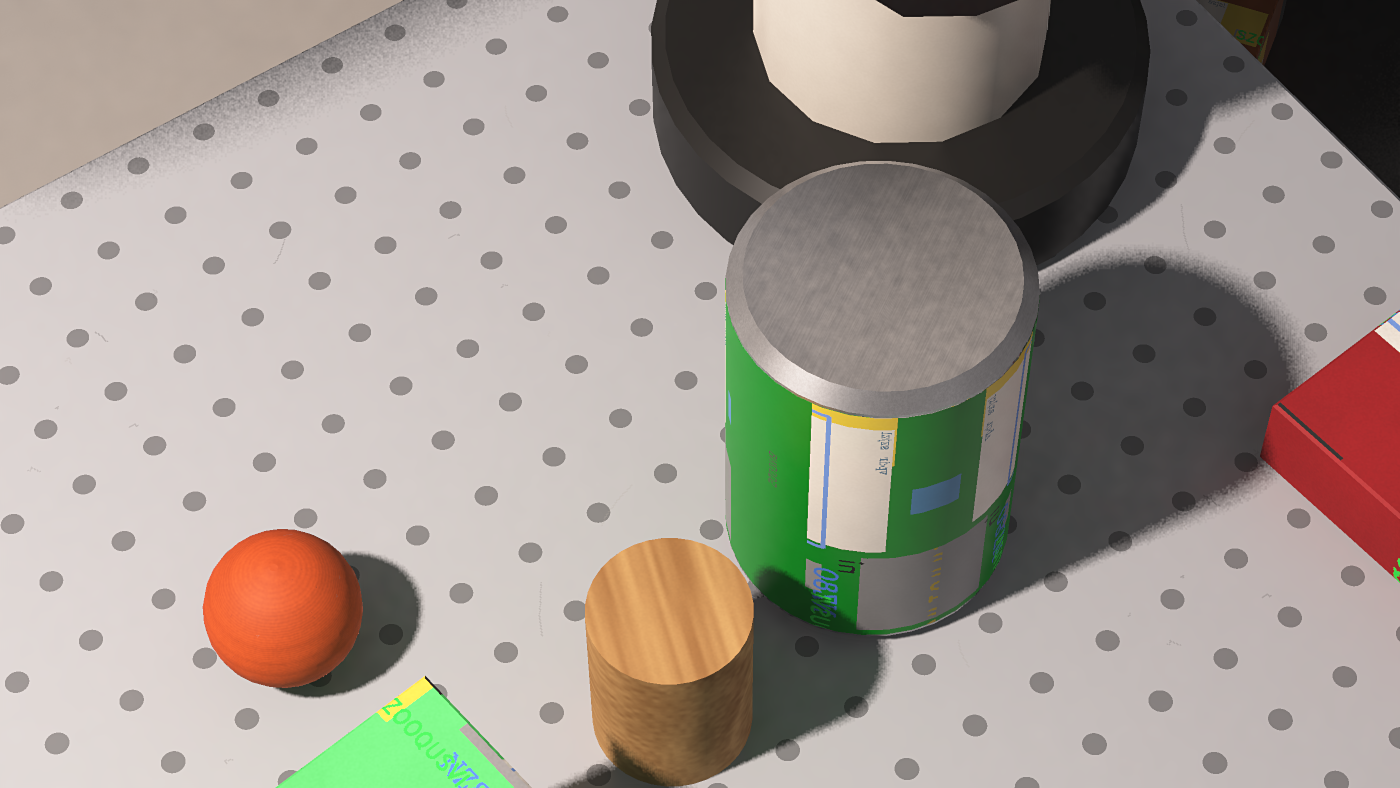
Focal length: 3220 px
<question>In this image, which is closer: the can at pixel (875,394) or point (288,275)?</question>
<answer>the can at pixel (875,394)</answer>
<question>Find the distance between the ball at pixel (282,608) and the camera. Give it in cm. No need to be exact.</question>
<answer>79 centimeters</answer>
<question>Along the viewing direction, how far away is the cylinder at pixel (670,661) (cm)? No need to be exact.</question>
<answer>76 centimeters</answer>
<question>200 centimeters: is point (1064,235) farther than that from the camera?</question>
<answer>no</answer>
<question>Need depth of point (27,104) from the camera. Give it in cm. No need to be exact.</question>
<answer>197 centimeters</answer>
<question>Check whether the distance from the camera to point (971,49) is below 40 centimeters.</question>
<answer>no</answer>
